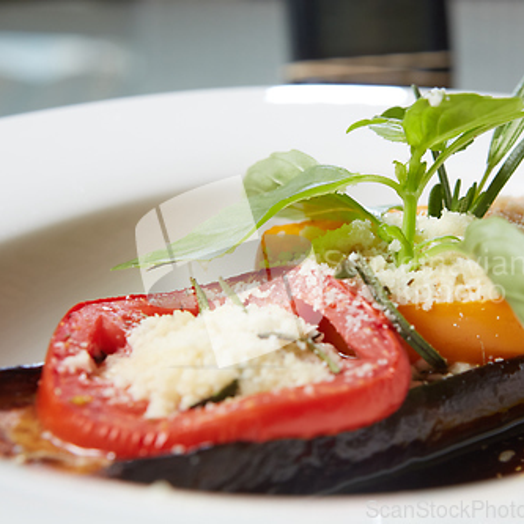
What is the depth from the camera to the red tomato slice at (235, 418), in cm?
22.7
